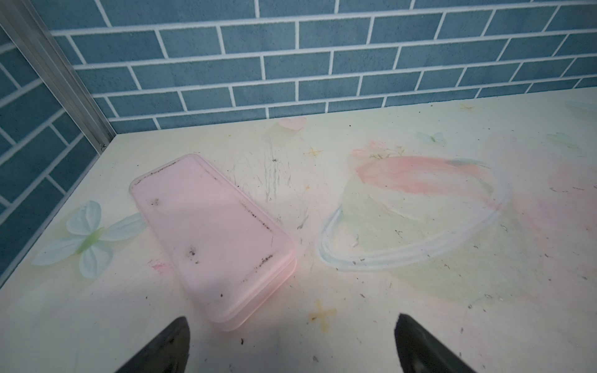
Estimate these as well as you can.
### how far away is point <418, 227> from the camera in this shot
It's roughly 22.7 centimetres from the lens.

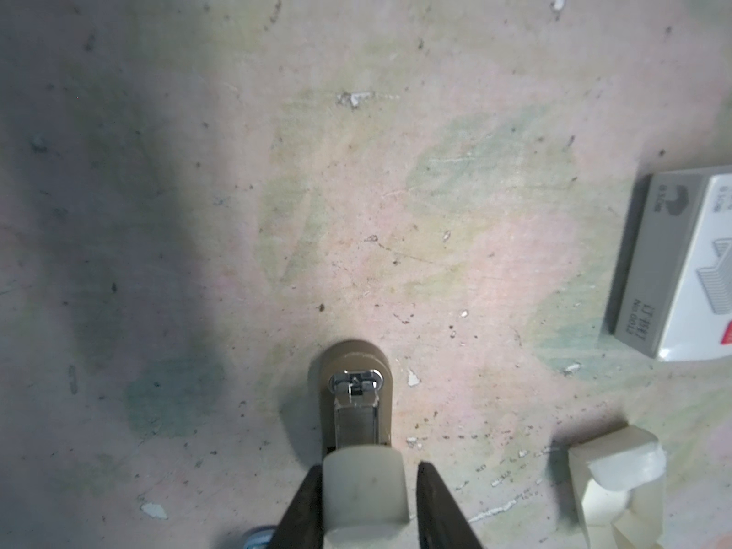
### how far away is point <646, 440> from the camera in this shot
It's roughly 11.6 centimetres from the lens.

